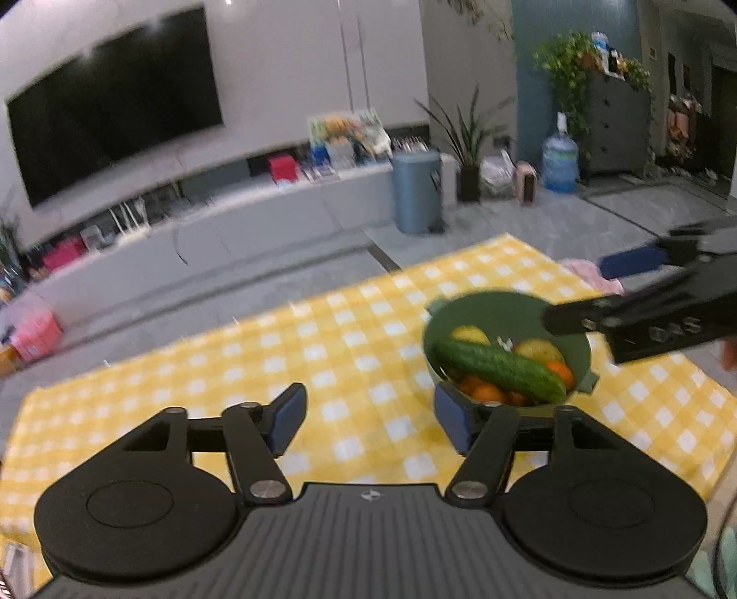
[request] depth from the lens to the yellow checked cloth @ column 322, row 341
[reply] Roughly 50.3 centimetres
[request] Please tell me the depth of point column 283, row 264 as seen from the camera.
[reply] Roughly 159.4 centimetres
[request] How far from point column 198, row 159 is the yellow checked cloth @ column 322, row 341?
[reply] Roughly 153.9 centimetres
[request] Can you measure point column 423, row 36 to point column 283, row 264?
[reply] Roughly 159.0 centimetres
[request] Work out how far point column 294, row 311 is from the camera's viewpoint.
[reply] Roughly 57.3 centimetres
